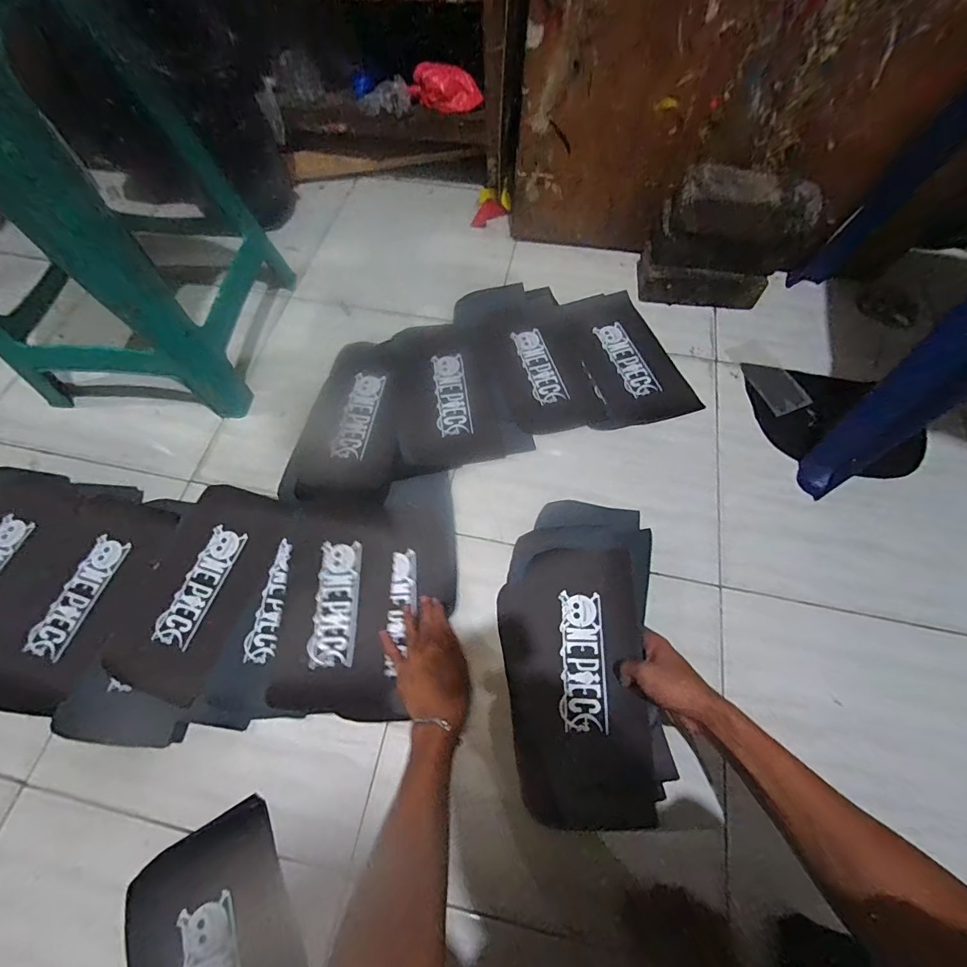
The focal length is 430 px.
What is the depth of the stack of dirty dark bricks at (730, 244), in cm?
74.4
